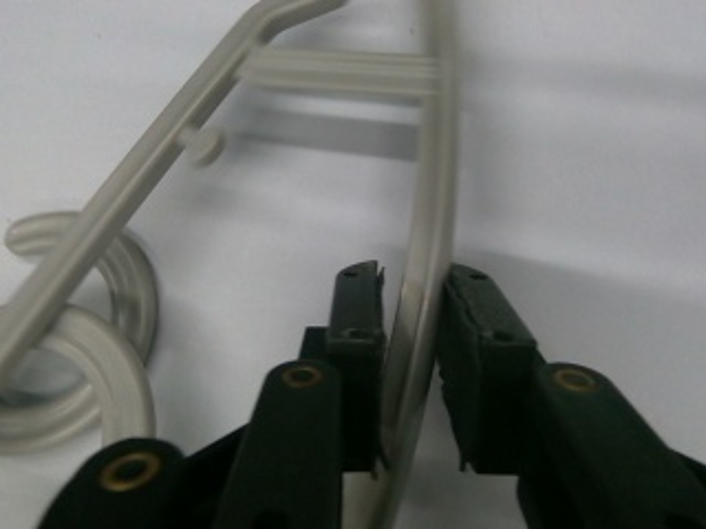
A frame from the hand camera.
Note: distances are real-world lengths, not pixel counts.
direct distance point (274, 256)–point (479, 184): 5.9 cm
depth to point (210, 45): 15.3 cm
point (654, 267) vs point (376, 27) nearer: Point (654, 267)
